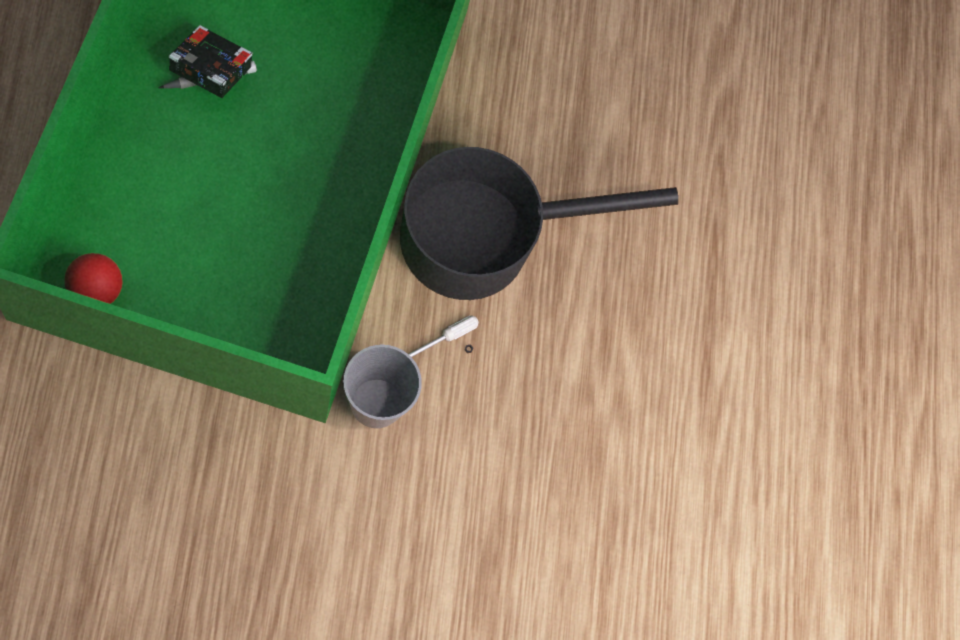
* **the pot at pixel (487,220) depth value:** 6.1 ft.
* **the cup at pixel (381,385) camera range:** 5.8 ft.
* **spatial distance the ball at pixel (94,277) to the pot at pixel (487,220):** 1.6 ft.
* **lens-to-ball at pixel (94,277) distance:** 5.6 ft.
* **direct distance the cup at pixel (381,385)–the surface at (647,530):** 1.2 ft.
* **the box at pixel (210,61) depth (from camera):** 6.0 ft.
* **the surface at (149,127) → the box at pixel (210,61) length:** 0.4 ft.
